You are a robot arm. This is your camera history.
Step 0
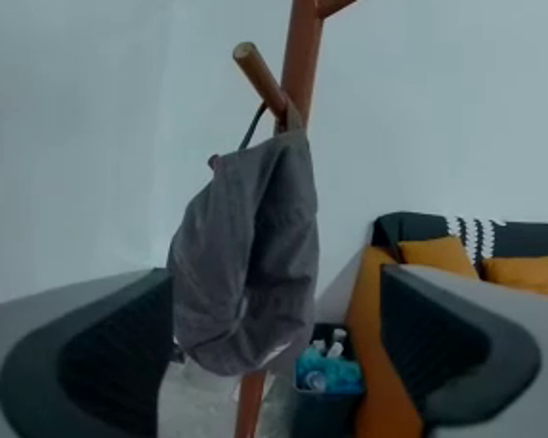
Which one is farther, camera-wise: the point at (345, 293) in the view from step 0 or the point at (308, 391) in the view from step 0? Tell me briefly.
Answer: That would be the point at (345, 293) in the view from step 0.
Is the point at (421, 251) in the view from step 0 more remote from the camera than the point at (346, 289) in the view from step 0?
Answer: Nope.
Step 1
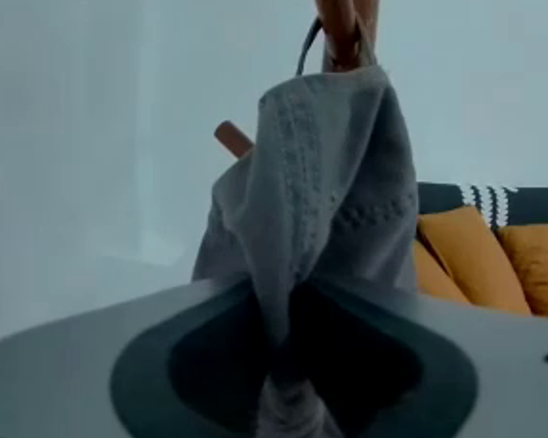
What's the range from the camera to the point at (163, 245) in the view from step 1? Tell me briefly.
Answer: Maybe 79.4 cm.
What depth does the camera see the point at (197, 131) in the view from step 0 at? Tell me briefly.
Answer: It's about 74.0 cm away.
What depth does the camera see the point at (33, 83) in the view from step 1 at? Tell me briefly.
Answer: I'd say 35.2 cm.
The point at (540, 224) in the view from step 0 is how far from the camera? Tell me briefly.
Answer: It's roughly 80.2 cm from the lens.
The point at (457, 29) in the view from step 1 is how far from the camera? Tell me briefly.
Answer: About 54.1 cm.
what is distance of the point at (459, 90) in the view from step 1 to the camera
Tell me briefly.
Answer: 62.2 cm, roughly.
